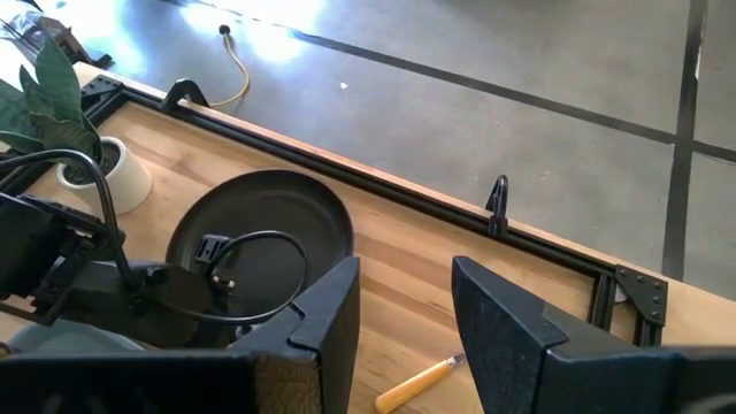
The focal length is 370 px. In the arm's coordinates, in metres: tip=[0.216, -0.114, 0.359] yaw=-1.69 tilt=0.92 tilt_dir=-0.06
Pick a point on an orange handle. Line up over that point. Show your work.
Orange handle: at (399, 395)
Where the gripper would land: (408, 398)
Error right in the image ≈ -0.011 m
Error up in the image ≈ 0.004 m
Image right, in the arm's axes = (cos(yaw), sin(yaw)) = (cos(-1.69), sin(-1.69)) = (-0.119, -0.993)
Image up, in the arm's axes = (-sin(yaw), cos(yaw)) = (0.993, -0.119)
Move = error right × image right + error up × image up = -0.011 × (-0.119, -0.993) + 0.004 × (0.993, -0.119) = (0.005, 0.010) m
Goal = tip + move = (0.216, -0.114) + (0.005, 0.010) = (0.221, -0.104) m
Length of the move = √(0.005² + 0.010²) = 0.011 m
Lined up before moving (within 0.02 m)? 0.011 < 0.02, so yes
